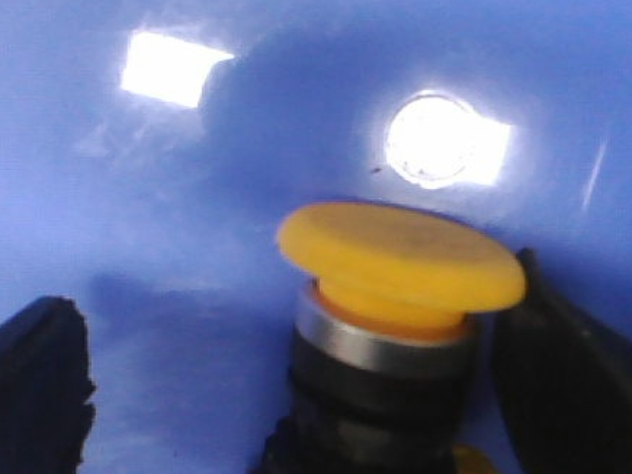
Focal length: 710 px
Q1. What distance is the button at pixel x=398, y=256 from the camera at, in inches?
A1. about 4.1 inches

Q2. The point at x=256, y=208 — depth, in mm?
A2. about 132 millimetres

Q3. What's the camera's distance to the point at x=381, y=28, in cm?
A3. about 12.6 centimetres

